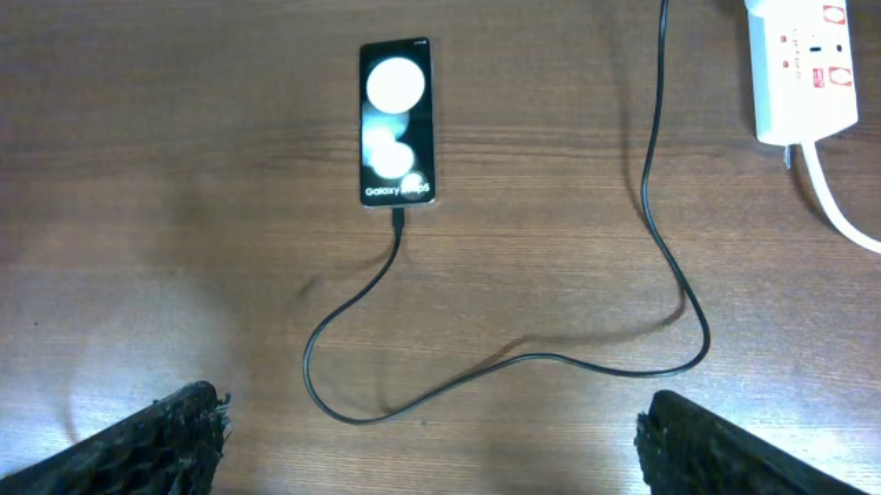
Prompt: How far should the end effector advance along its axis to be level with the phone seen at (399, 178), in cm? No need to be exact.
Response: ~33 cm

Prompt: Are you pointing at the phone seen at (399, 178) closely enough that the miss is under 2 cm? (Y/N)
Response: N

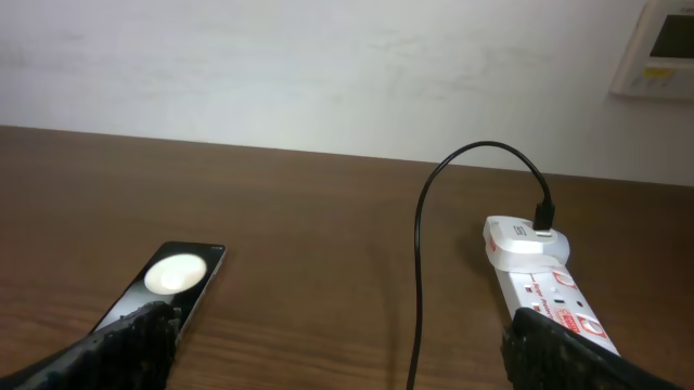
Prompt: How far should the end effector advance along its axis to be level with the phone seen at (171, 281), in cm? No need to be exact.
Response: ~20 cm

